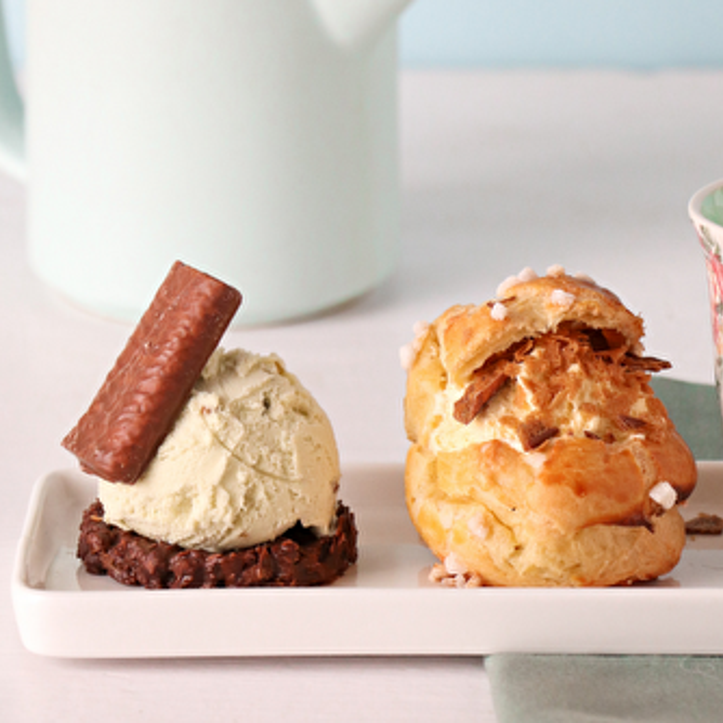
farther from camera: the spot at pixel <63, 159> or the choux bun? the spot at pixel <63, 159>
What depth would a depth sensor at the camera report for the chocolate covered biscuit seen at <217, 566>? ~44.6 cm
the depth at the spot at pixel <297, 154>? ~62.4 cm
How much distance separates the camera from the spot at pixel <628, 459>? ~45.0 cm
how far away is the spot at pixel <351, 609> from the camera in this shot ~42.7 cm
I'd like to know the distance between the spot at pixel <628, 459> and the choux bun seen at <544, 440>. ~1.8 cm
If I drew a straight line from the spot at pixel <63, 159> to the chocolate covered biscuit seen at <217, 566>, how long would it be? ~22.1 cm
